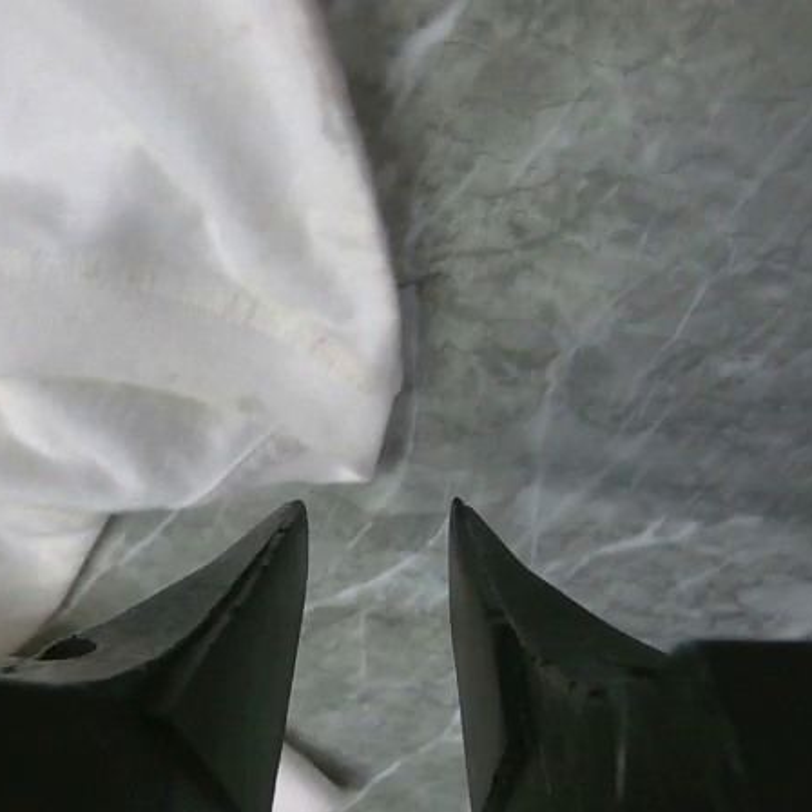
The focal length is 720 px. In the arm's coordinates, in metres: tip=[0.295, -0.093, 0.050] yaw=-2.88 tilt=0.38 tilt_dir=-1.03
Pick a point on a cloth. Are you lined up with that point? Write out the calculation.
Cloth: pixel (102, 289)
Spot straight below the gripper: (397, 429)
Error right in the picture: about -0.071 m
Error up in the picture: about 0.036 m
Picture right, in the arm's axes = (cos(yaw), sin(yaw)) = (cos(-2.88), sin(-2.88)) = (-0.966, -0.259)
Picture up, in the arm's axes = (-sin(yaw), cos(yaw)) = (0.259, -0.966)
Move = error right * picture right + error up * picture up = -0.071 * (-0.966, -0.259) + 0.036 * (0.259, -0.966) = (0.078, -0.016) m
New position = tip + move = (0.295, -0.093) + (0.078, -0.016) = (0.373, -0.109) m
Distance to move = sqrt(0.078^2 + (-0.016)^2) = 0.080 m
Lined up (within 0.02 m)? 0.080 >= 0.02, so no
